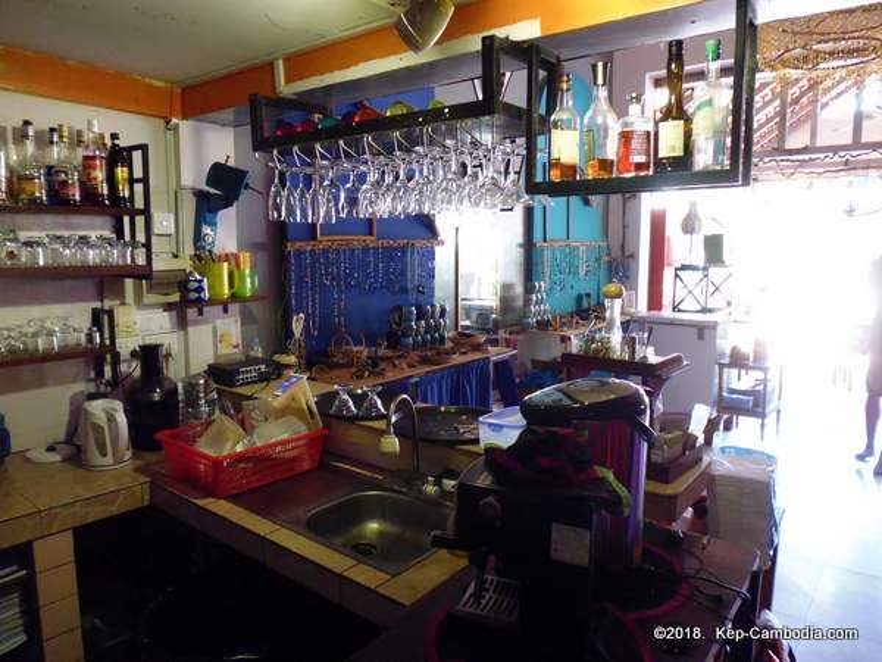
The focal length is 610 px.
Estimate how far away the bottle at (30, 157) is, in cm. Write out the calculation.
Opposite edges: (30, 120), (30, 204)
Physical span: about 28.0 cm
Apparent span = 204 - 120 = 84 px
Depth = focal length * physical span / apparent span = 610 * 28.0 / 84 = 203.3 cm
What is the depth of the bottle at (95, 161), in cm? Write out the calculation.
Opposite edges: (92, 119), (94, 205)
Physical span: about 30.9 cm
Apparent span = sqrt((94 - 92)^2 + (205 - 119)^2) = 86 px
Depth = focal length * physical span / apparent span = 610 * 30.9 / 86 = 219.2 cm
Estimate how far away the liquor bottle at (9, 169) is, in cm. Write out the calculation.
Opposite edges: (7, 126), (7, 203)
Physical span: about 26.2 cm
Apparent span = 203 - 126 = 77 px
Depth = focal length * physical span / apparent span = 610 * 26.2 / 77 = 207.6 cm
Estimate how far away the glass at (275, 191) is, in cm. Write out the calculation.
Opposite edges: (277, 168), (276, 222)
Physical span: about 19.8 cm
Apparent span = sqrt((277 - 276)^2 + (222 - 168)^2) = 54 px
Depth = focal length * physical span / apparent span = 610 * 19.8 / 54 = 223.7 cm
